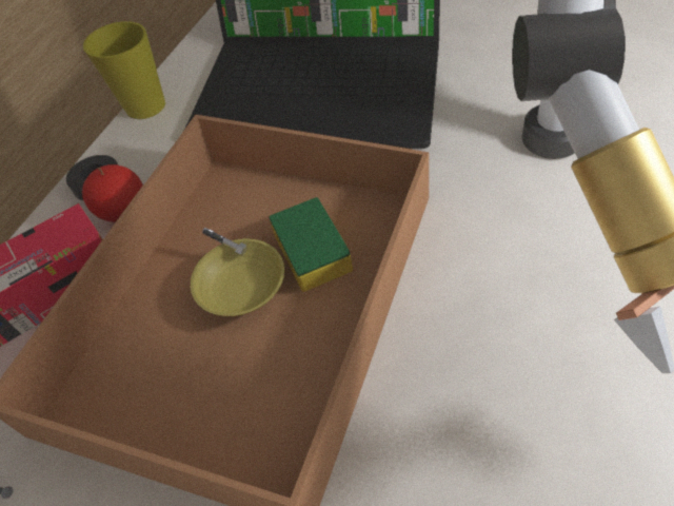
distance from camera to the cup seen at (x=127, y=67)? Answer in a sentence.
Answer: The depth is 82.5 cm.
What's the depth to the sponge seen at (x=311, y=244)? Tell me briefly.
Answer: Roughly 66.7 cm from the viewpoint.
Tell me the distance from the viewpoint to the bolt seen at (x=231, y=245). Answer in a sentence.
Answer: The depth is 68.8 cm.
Farther one, the surface at (x=413, y=448) or the box seen at (x=6, y=288)? Answer in a sentence.
Answer: It would be the box seen at (x=6, y=288).
How far does the camera sit from the surface at (x=313, y=322)? Answer in a sentence.
Answer: I'd estimate 64.7 cm.
Which one is farther, camera-wise: the surface at (x=298, y=98) or the surface at (x=433, y=277)? Tell me briefly.
Answer: Probably the surface at (x=298, y=98).
So how far away from us is the surface at (x=205, y=348) in this picture? Answer in a sentence.
Answer: It's roughly 64.4 cm from the lens.
i need the depth for the surface at (x=212, y=34)
Answer in a sentence.
Answer: The surface at (x=212, y=34) sits about 102.2 cm away.
